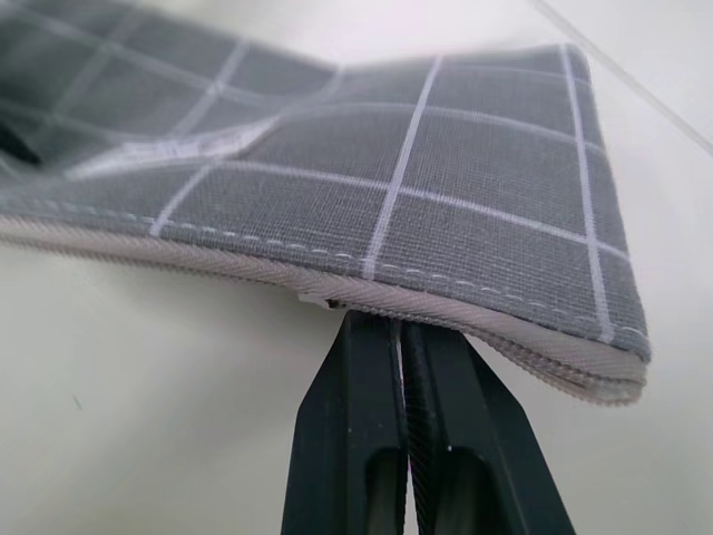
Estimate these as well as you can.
[request] The spot at x=69, y=408 is how far from the spot at x=431, y=119 in millimetres?
[reply] Roughly 129 millimeters
[request] the camera and the spot at x=576, y=120 less than 230 millimeters apart? Reply YES or NO.
[reply] YES
[request] Say how far the spot at x=167, y=219 is from the spot at x=521, y=106. Measure in millimetres.
[reply] Roughly 95 millimeters
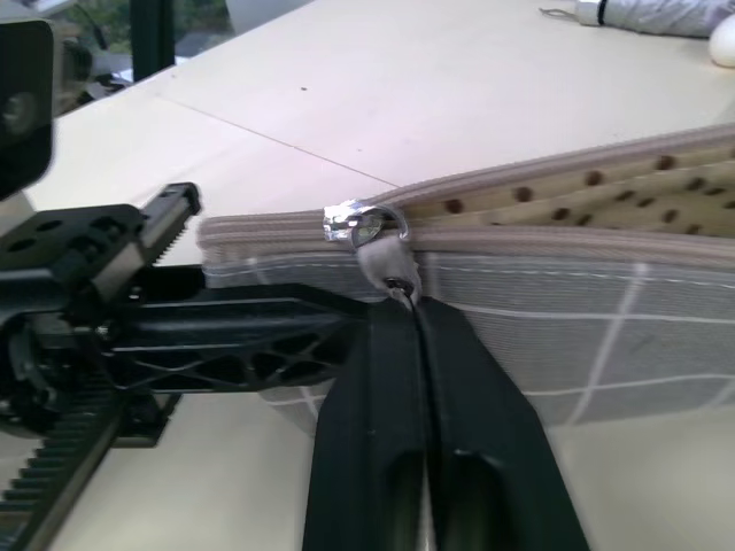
[request] The spot at x=59, y=41 is how far from the spot at x=317, y=165 in millimetres?
[reply] Roughly 241 millimeters
[request] the camera and the spot at x=314, y=139 less than 160 millimeters apart? Reply YES or NO.
[reply] NO
[request] Say how far the spot at x=546, y=253 is from the spot at x=582, y=310. Measure in millimetres.
[reply] Roughly 20 millimeters
